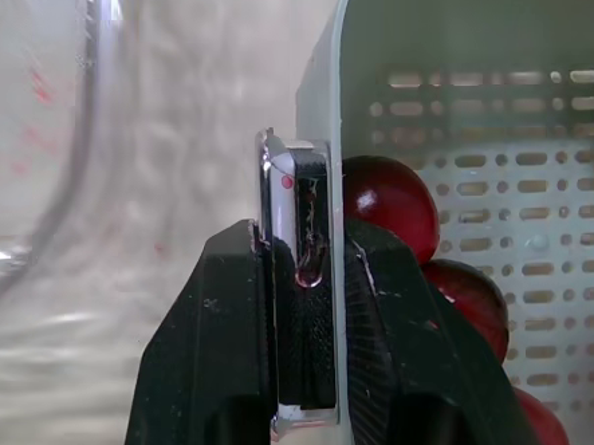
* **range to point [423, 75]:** 144mm.
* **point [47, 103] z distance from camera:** 137mm.
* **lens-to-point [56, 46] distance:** 138mm.
